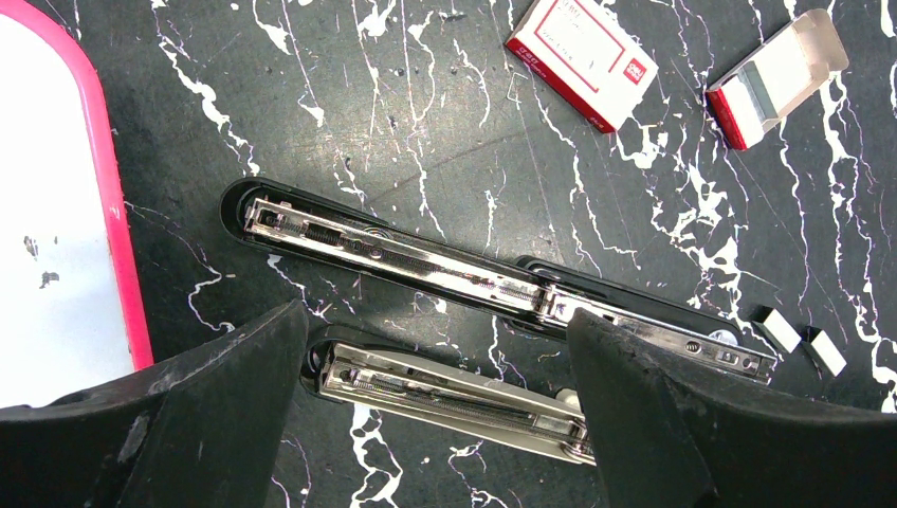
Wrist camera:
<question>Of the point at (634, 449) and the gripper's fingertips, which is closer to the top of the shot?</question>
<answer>the gripper's fingertips</answer>
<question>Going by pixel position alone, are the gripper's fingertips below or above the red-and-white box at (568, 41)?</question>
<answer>below</answer>
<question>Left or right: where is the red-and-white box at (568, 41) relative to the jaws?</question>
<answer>right</answer>
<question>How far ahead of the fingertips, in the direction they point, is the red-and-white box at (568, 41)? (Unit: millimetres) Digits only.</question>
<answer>129</answer>
